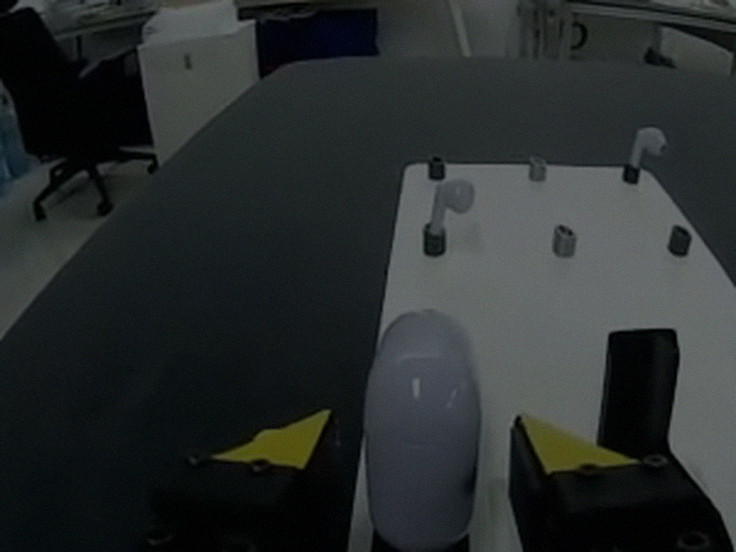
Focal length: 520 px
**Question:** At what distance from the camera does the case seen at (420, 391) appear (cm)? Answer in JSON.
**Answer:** {"value_cm": 9.3}

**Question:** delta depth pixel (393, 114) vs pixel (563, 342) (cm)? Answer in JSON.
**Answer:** {"value_cm": 25.1}

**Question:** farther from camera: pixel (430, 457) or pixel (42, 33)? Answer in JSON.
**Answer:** {"value": "pixel (42, 33)"}

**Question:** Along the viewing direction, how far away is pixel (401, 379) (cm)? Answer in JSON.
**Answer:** {"value_cm": 9.6}

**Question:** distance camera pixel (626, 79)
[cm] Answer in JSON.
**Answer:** {"value_cm": 52.3}

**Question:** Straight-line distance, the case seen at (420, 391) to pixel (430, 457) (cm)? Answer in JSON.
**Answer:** {"value_cm": 1.3}

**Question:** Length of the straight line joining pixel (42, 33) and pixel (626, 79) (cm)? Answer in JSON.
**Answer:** {"value_cm": 186.1}

